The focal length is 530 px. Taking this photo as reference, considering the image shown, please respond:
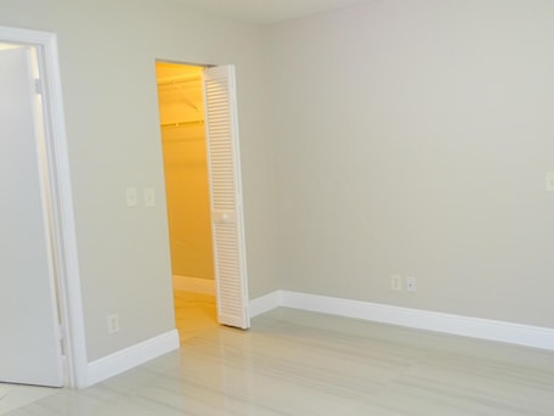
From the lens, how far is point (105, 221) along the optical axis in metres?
3.49

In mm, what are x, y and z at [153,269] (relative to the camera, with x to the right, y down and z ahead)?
(-865, 431, 3812)

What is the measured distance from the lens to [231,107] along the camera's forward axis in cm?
409

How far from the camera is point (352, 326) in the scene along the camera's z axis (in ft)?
13.9

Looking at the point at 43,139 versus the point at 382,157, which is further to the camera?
the point at 382,157

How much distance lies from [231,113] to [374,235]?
1.47m

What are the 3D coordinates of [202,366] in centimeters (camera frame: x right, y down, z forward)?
(-50, 107, 364)

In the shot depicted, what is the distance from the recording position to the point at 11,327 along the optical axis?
3504 mm

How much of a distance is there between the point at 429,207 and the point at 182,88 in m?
2.73

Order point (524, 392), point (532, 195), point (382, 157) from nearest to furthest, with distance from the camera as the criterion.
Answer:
point (524, 392), point (532, 195), point (382, 157)

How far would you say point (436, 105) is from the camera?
12.4 feet

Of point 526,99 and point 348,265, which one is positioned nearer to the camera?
point 526,99

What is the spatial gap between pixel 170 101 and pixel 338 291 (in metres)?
2.57

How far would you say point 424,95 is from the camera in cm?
383

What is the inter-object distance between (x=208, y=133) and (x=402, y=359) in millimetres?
2274

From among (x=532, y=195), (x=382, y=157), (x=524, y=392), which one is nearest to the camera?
(x=524, y=392)

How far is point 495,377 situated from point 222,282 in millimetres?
2181

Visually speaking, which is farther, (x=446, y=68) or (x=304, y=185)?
(x=304, y=185)

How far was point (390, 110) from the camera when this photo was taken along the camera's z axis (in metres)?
4.01

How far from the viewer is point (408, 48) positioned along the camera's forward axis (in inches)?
152

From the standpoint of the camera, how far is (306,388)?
3206 millimetres

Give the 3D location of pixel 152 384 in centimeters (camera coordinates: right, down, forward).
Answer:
(-78, 110, 339)

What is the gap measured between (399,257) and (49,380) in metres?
2.57
